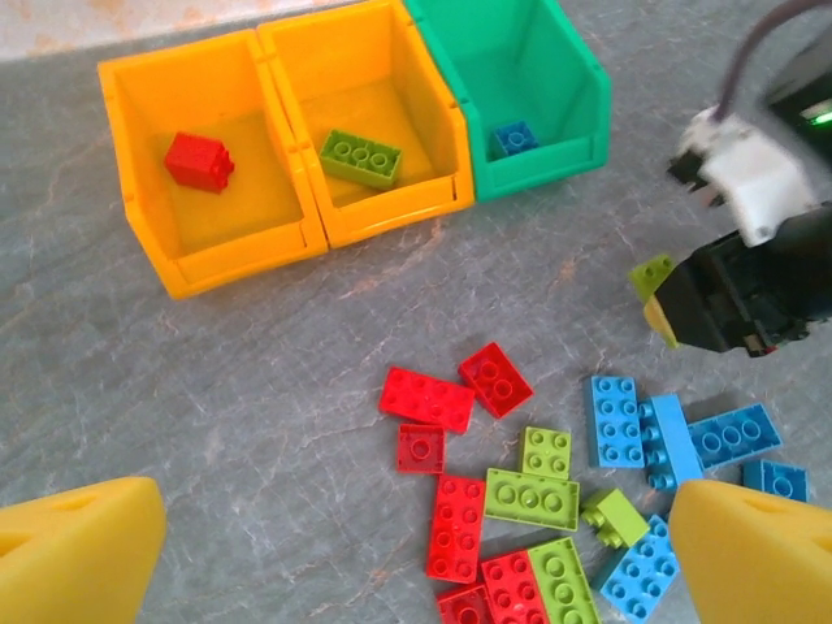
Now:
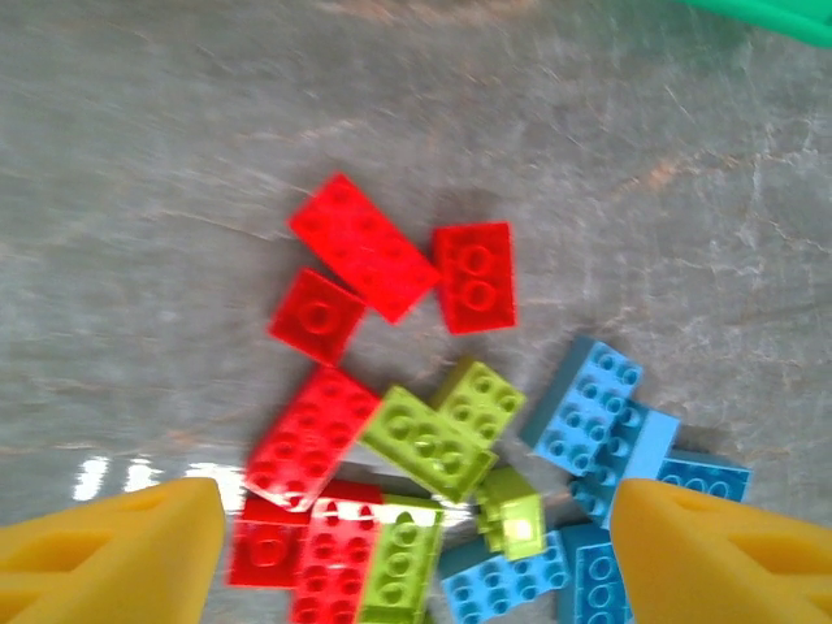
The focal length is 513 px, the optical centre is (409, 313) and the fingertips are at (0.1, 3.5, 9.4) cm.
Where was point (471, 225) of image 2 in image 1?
[475, 353]
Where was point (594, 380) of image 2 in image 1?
[605, 399]
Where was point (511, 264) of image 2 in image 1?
[513, 364]
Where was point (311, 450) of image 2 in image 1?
[460, 533]
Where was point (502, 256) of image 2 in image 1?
[503, 361]
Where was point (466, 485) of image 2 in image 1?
[573, 513]
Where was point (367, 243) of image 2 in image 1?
[425, 394]
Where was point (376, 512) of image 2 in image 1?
[525, 557]
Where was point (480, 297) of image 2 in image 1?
[504, 389]
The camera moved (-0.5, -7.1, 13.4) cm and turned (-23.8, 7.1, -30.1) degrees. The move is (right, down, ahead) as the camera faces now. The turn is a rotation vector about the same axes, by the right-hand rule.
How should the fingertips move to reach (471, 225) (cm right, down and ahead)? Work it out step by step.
In image 1: (475, 353)
Lens distortion: small
Without the rotation = (475, 353) rotated by (23.8, -7.1, 30.1) degrees = (442, 156)
Disparity in y = 156 - 225 = -69 px
Pixels from centre = 156 - 313 = -157 px
Depth = (focal length * move down - pixels from centre * move ahead) / disparity = (513 * (-7.1) - (-157) * 13.4) / (-69) = (-3642.3 - (-2103.8)) / (-69) = -1538.5 / (-69) = 22.3 cm
Right of the camera = (x - centre x) * depth / focal length = (471 - 409) * 22.3 / 513 = 2.7 cm
Down from the camera = (y - centre y) * depth / focal length = (225 - 313) * 22.3 / 513 = -3.8 cm
From the fingertips = (right, down, depth) - fingertips = (2.7, -3.8, 22.3) - (0.1, 3.5, 9.4) = (2.6, -7.3, 12.9) cm
Would closing now pinch that exact spot? no
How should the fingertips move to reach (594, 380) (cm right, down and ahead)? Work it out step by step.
In image 1: (605, 399)
Lens distortion: small
Without the rotation = (605, 399) rotated by (23.8, -7.1, 30.1) degrees = (523, 260)
Disparity in y = 260 - 380 = -120 px
Pixels from centre = 260 - 313 = -53 px
Depth = (focal length * move down - pixels from centre * move ahead) / disparity = (513 * (-7.1) - (-53) * 13.4) / (-120) = (-3642.3 - (-710.2)) / (-120) = -2932.1 / (-120) = 24.4 cm
Right of the camera = (x - centre x) * depth / focal length = (594 - 409) * 24.4 / 513 = 8.8 cm
Down from the camera = (y - centre y) * depth / focal length = (380 - 313) * 24.4 / 513 = 3.2 cm
From the fingertips = (right, down, depth) - fingertips = (8.8, 3.2, 24.4) - (0.1, 3.5, 9.4) = (8.7, -0.3, 15.0) cm
Would closing now pinch that exact spot? no
